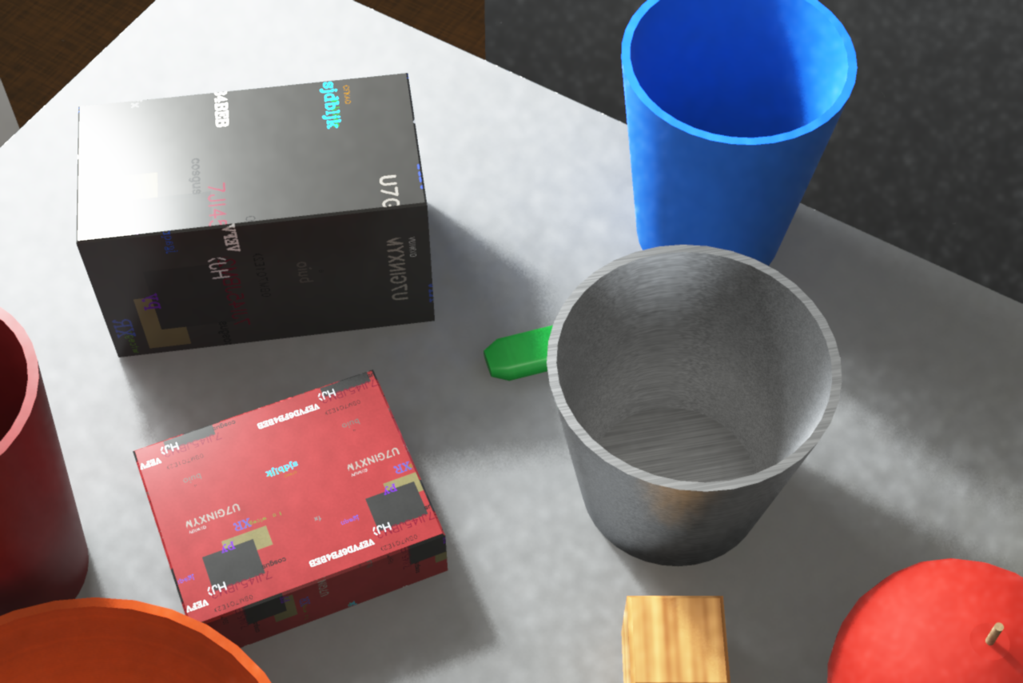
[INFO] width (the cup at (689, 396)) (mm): 90
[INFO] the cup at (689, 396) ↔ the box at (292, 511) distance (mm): 148
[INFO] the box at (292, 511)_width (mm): 86
